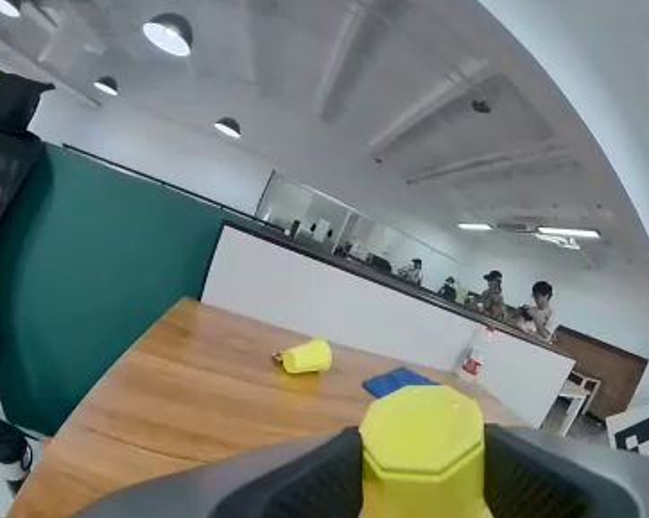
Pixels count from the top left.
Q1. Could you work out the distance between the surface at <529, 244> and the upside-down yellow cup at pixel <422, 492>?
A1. roughly 6.02 metres

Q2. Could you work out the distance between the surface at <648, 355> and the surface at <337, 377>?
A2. roughly 4.87 metres

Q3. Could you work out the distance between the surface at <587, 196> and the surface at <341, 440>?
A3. roughly 4.60 metres

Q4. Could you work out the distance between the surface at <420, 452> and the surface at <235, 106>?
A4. roughly 6.04 metres

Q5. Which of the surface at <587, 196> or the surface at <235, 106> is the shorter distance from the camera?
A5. The surface at <587, 196> sits closer.

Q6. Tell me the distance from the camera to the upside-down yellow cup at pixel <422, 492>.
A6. 0.06 metres, roughly.

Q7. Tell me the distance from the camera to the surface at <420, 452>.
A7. Its depth is about 0.07 metres.

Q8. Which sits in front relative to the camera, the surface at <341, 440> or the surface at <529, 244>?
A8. The surface at <341, 440> is the nearer one.

